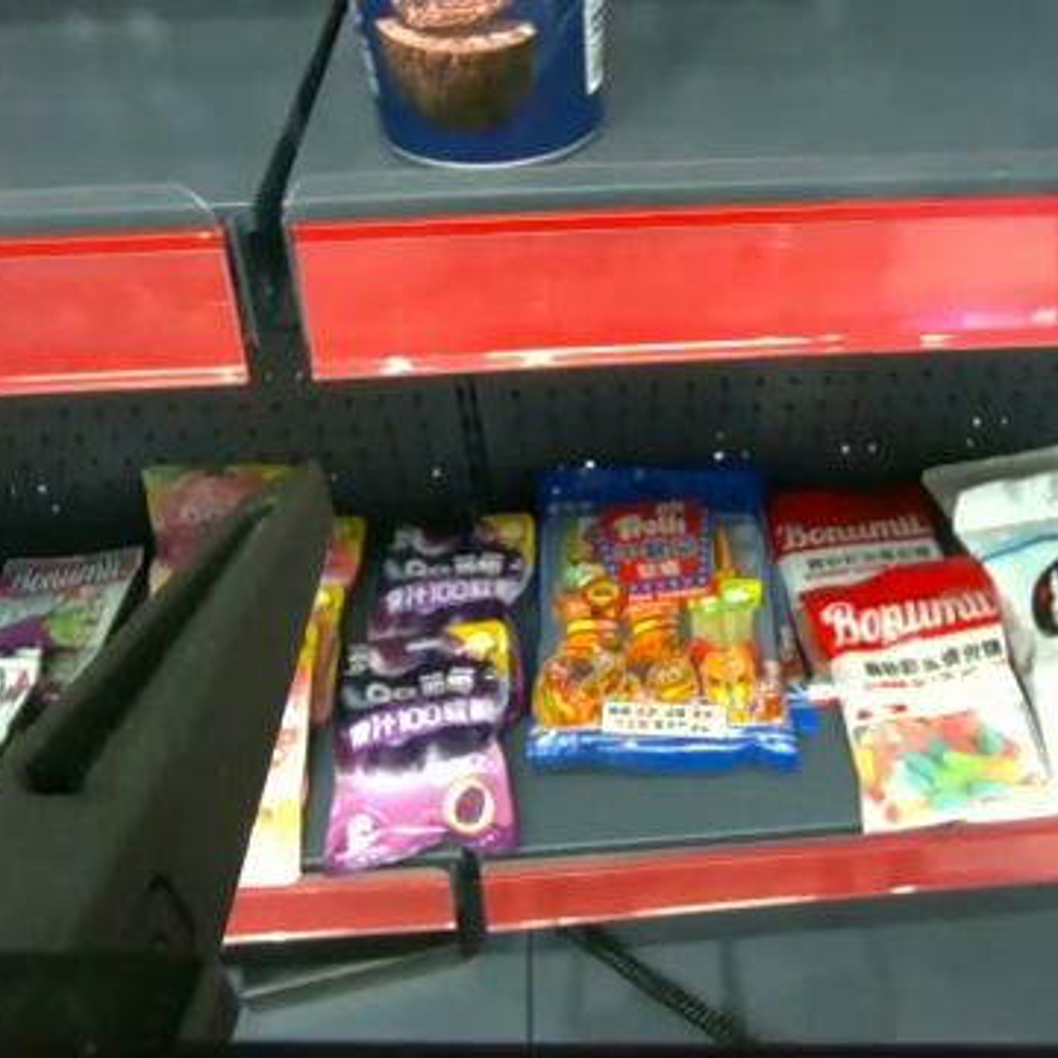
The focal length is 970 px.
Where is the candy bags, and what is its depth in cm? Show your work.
Position in the image: (645, 615)
Opposite edges: (542, 617), (777, 617)
Apparent size = 777 − 542 = 235 px
Physical size ≈ 15.1 cm
Depth = focal length × physical size / apparent size = 970 × 15.1 / 235 = 62.3 cm
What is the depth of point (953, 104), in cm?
28.4
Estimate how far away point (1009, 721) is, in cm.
58.8
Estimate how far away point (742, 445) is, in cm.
70.9
